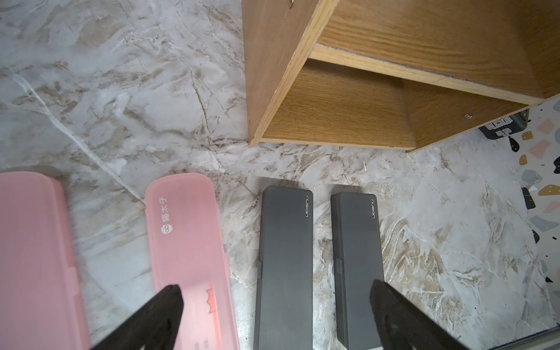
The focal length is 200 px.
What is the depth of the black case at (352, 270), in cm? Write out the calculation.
True size ≈ 7.2 cm
Opposite edges: (334, 272), (382, 269)
Size in pixels = √((382 − 334)² + (272 − 269)²) = 48 px
Depth = focal length × true size ÷ size in pixels = 200 × 7.2 ÷ 48 = 30.0 cm
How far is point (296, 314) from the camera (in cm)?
23.4
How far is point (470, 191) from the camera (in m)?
0.422
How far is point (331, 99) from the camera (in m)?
0.317
